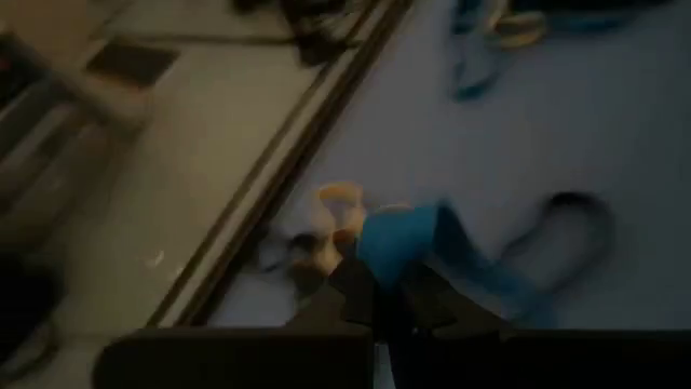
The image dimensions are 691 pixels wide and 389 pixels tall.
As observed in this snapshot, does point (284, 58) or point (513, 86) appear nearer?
point (513, 86)

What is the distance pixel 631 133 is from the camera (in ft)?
0.899

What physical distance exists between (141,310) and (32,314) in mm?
622

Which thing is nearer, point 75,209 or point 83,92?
point 75,209

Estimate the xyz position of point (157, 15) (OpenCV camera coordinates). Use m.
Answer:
(-1.779, -1.696, 3.227)

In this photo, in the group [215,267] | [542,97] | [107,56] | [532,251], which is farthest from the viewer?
[107,56]

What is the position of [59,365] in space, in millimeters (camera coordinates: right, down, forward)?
(-1293, 754, 1554)

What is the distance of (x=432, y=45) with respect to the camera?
1.359ft

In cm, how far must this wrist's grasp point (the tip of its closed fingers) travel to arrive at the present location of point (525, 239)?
20.0

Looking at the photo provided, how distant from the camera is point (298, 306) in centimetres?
30.5

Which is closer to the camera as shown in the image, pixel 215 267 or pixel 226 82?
pixel 215 267

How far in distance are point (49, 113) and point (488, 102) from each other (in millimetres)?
3088

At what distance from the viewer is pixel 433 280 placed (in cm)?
7.8

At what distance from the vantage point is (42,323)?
172.1cm

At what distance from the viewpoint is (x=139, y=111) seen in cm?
249.7

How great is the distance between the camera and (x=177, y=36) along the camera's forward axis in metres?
2.918

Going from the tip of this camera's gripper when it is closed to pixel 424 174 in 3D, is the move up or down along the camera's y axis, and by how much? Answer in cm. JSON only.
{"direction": "up", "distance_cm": 4.1}

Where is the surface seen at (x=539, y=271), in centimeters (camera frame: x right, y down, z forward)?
(13.8, 5.3, 25.1)

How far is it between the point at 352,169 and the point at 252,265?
0.142m

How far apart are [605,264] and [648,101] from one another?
148mm

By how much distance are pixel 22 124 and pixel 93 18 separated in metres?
1.756

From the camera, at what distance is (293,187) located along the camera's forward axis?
38.7 cm

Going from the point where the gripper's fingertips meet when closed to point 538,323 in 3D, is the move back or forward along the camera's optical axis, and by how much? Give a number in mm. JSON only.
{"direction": "forward", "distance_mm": 125}

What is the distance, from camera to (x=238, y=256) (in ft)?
1.147

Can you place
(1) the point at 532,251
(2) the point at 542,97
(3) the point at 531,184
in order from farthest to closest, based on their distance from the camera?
(2) the point at 542,97 > (3) the point at 531,184 > (1) the point at 532,251

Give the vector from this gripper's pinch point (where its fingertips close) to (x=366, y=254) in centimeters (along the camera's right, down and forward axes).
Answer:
(-0.5, -0.5, -2.0)

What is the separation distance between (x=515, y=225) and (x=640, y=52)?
19.8 centimetres
